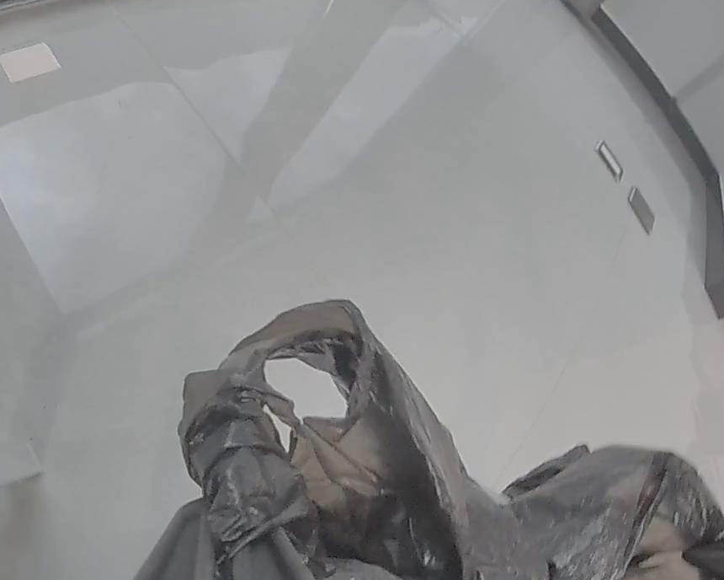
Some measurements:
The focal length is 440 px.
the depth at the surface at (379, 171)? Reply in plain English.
The picture puts the surface at (379, 171) at a depth of 23.7 inches.
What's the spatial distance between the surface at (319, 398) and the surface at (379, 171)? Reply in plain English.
In the real scene, the surface at (319, 398) and the surface at (379, 171) are separated by 12.3 inches, point to point.
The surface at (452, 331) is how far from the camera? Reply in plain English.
In camera coordinates, the surface at (452, 331) has a depth of 22.1 inches.
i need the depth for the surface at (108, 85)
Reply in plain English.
The distance from the camera to the surface at (108, 85) is 16.8 inches.
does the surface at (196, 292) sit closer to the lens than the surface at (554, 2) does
yes
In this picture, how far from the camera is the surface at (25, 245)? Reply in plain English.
The estimated depth of the surface at (25, 245) from the camera is 12.4 inches.
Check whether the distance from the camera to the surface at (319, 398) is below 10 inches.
no
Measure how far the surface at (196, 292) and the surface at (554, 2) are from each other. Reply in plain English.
Between the surface at (196, 292) and the surface at (554, 2), the distance is 87.2 inches.
